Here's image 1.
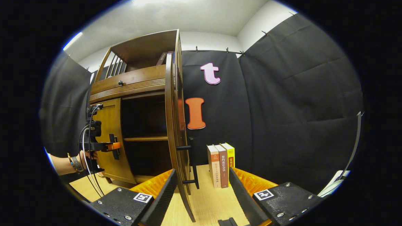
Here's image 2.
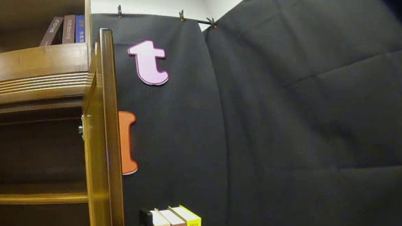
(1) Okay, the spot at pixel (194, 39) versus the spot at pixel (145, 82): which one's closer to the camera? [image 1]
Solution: The spot at pixel (145, 82)
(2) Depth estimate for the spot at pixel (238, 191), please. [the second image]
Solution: 85.8 cm
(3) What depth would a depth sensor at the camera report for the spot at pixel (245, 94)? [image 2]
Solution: 91.6 cm
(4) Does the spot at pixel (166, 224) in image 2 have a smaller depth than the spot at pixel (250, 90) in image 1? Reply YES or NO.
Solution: YES
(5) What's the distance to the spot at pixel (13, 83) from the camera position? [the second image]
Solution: 29.0 cm
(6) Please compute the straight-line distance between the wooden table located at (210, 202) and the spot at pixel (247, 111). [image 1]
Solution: 77.1 cm
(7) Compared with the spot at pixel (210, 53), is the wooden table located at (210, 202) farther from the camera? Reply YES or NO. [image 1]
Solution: NO
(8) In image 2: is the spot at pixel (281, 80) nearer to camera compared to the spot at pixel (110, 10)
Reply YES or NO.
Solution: YES
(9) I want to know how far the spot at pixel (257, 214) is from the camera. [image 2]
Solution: 75.3 cm
